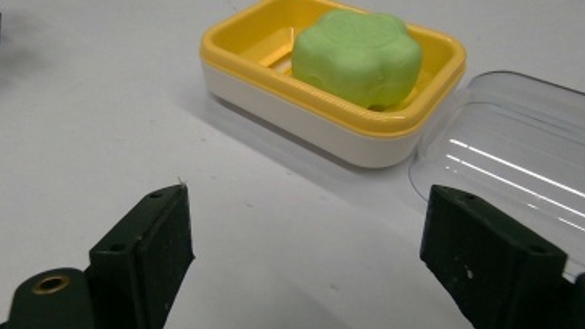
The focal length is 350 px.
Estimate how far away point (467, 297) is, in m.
0.080
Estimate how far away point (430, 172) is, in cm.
17.4
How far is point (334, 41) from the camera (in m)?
0.170
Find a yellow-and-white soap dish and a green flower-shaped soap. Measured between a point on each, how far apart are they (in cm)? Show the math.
Yellow-and-white soap dish: at (290, 106), depth: about 17.0 cm
Green flower-shaped soap: at (355, 55), depth: about 16.3 cm
Offset in the image plane: about 3.7 cm
Depth offset = 17.0 - 16.3 = 0.7 cm
Total distance = sqrt(offset in the image plane^2 + depth offset^2) = sqrt(3.7^2 + 0.7^2) = 3.8 cm
